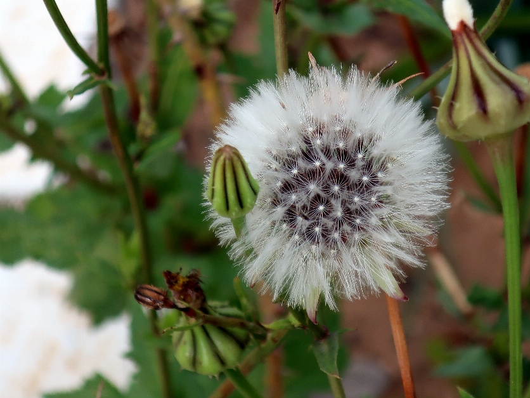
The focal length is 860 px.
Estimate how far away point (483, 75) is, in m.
0.101
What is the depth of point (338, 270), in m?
0.117
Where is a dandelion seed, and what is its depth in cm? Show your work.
Position in the image: (335, 186)
Edges: (331, 306), (336, 72)
Apparent span = √((336 - 331)² + (306 - 72)²) = 234 px
True span ≈ 3.2 cm
Depth = focal length × true span / apparent span = 860 × 3.2 / 234 = 11.8 cm
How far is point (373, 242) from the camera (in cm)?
11.7
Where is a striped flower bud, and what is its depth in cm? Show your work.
Position in the image: (231, 186)
Edges: (224, 145), (238, 235)
Apparent span = √((238 - 224)² + (235 - 145)²) = 91 px
True span ≈ 1.1 cm
Depth = focal length × true span / apparent span = 860 × 1.1 / 91 = 10.4 cm
